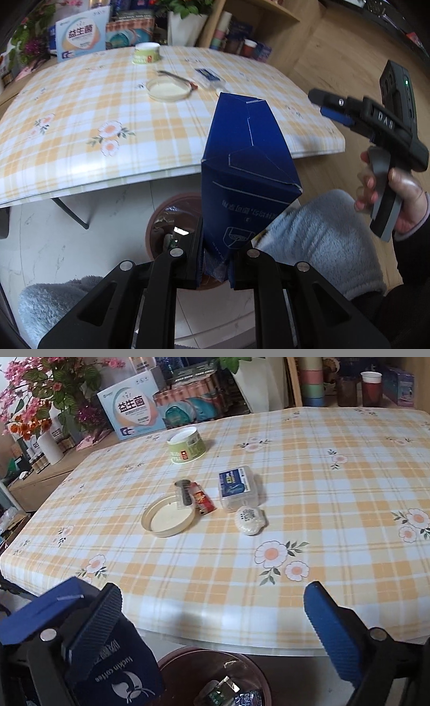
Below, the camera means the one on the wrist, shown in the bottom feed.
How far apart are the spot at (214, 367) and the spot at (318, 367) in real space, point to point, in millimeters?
About 357 mm apart.
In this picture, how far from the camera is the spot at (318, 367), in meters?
0.50 m, roughly.
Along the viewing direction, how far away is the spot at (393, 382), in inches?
Roughly 19 in.
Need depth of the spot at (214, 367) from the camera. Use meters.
I'd estimate 0.68 m.
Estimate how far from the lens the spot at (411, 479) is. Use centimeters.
That's 28 cm.
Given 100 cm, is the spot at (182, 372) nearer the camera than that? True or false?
true
